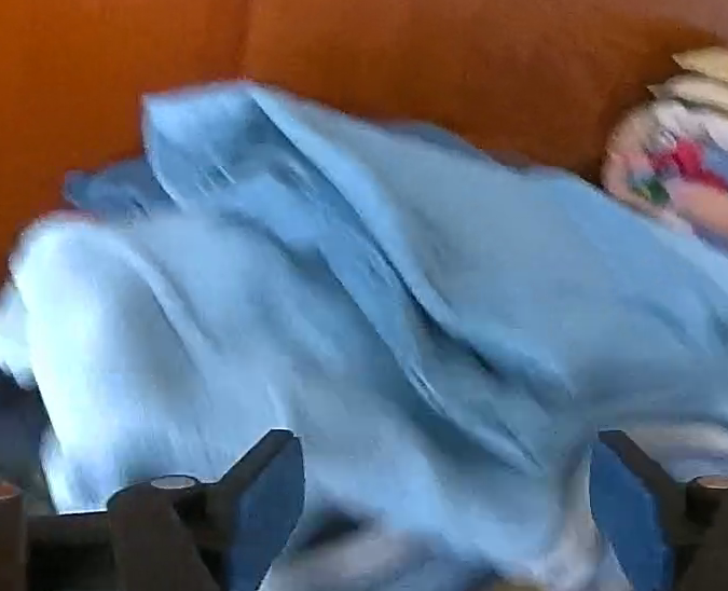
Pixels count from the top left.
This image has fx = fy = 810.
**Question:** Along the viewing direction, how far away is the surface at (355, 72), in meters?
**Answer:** 0.73 meters

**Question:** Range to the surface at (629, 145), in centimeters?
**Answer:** 111 centimeters

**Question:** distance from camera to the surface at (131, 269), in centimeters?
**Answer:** 21 centimeters

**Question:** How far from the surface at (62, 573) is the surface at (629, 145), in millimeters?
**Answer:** 1132 millimeters

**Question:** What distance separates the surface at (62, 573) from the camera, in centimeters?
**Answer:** 9 centimeters

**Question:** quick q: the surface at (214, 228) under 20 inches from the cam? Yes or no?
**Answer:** yes

